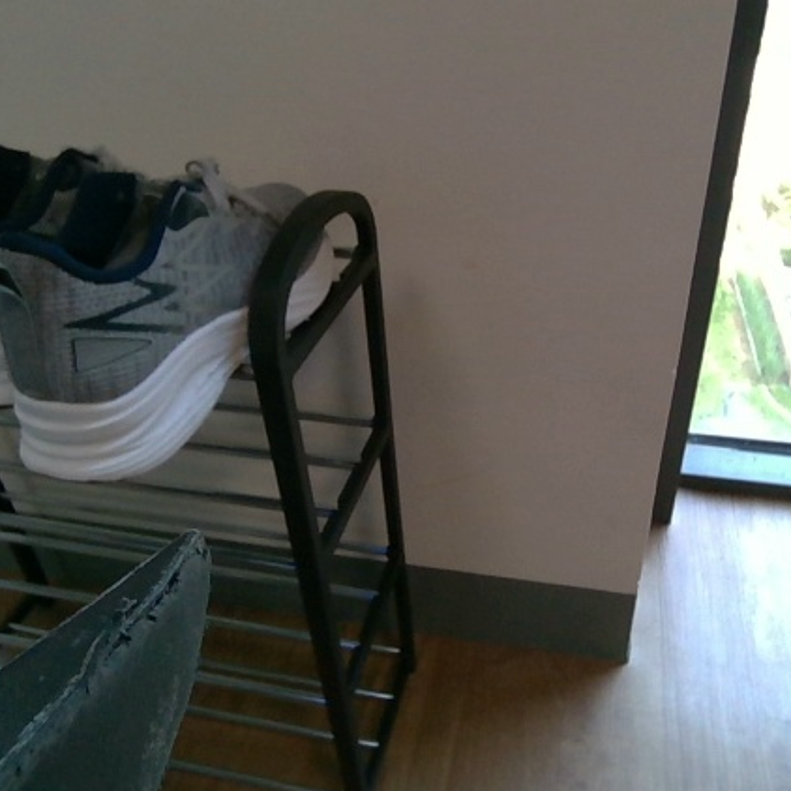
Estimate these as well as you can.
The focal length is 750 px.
The camera is separated from the shoes at (x=141, y=334) by 364 mm.
The lateral move that lines the hand up with the shoes at (x=141, y=334) is 164 mm left.
